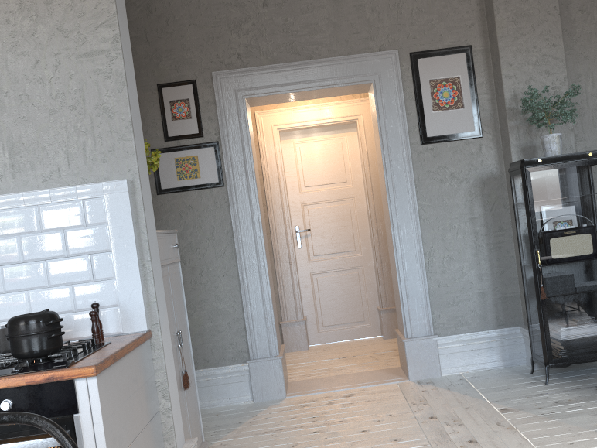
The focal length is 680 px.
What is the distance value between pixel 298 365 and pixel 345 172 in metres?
2.05

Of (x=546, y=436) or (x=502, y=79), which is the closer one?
(x=546, y=436)

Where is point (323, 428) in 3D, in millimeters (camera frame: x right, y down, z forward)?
(151, 1227, 4083)

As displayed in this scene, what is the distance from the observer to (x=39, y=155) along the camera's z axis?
3.05 metres

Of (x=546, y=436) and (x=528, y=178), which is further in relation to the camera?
(x=528, y=178)

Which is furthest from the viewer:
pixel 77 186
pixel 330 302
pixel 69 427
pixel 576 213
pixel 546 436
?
pixel 330 302

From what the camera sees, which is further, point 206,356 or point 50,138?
point 206,356

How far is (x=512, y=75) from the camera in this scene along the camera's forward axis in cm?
477

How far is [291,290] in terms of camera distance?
6796mm

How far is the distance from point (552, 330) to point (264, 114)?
3620 millimetres

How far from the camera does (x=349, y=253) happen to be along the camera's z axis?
6.97 meters

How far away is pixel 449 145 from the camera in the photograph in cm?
497

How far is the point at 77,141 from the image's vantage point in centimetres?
304

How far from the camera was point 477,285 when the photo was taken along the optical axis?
4968 millimetres

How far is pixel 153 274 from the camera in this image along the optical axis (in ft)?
9.99

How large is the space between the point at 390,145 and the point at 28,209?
2731 mm

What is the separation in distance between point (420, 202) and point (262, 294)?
1332 mm

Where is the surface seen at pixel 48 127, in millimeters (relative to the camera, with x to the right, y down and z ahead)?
(-1081, -418, 3047)

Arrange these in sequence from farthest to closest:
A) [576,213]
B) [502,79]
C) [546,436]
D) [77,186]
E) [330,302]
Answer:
[330,302]
[502,79]
[576,213]
[546,436]
[77,186]

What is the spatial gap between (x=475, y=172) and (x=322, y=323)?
2650mm

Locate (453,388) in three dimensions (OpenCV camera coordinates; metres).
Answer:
(1.05, 1.11, 4.57)

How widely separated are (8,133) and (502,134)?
333 cm

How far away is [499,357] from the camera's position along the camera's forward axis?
4.95 metres
